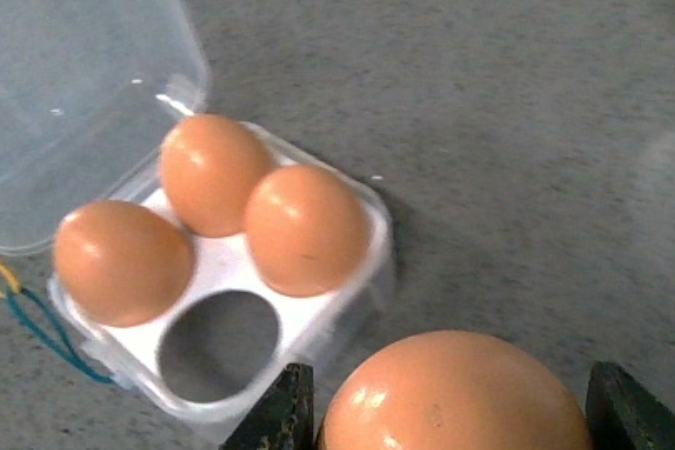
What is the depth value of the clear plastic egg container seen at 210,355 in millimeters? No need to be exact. 218 millimeters.
